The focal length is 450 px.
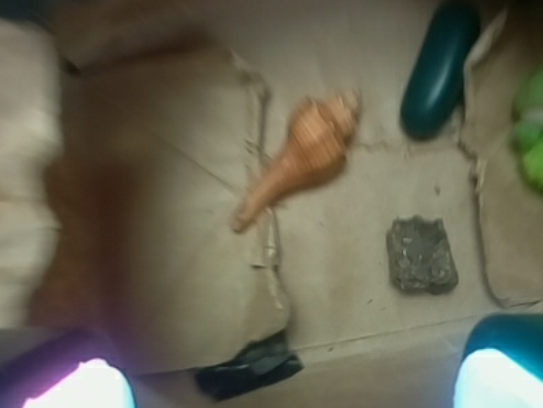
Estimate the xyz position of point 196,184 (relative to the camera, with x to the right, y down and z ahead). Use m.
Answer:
(-0.037, -0.009, 0.224)

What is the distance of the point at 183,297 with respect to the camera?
0.719ft

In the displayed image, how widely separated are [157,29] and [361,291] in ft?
0.540

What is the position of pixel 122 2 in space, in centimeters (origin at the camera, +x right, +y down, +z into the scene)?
(-6.7, -9.1, 20.1)

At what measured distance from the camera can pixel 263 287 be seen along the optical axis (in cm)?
21.5

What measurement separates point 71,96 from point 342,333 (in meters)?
0.177

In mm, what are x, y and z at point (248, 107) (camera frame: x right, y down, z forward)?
(-11, -48, 225)

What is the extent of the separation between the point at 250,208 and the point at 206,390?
0.290 ft

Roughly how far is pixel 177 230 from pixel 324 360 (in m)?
0.095

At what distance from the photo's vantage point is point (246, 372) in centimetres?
21.2

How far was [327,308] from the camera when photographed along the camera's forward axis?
22.0 cm

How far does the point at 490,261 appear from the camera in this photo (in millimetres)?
217

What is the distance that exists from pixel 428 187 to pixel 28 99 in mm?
178

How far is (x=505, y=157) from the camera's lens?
0.724ft

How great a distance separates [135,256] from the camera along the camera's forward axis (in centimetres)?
22.2

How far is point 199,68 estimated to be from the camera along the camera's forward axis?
227mm

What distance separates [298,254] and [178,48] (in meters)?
0.120

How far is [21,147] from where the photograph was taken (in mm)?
127
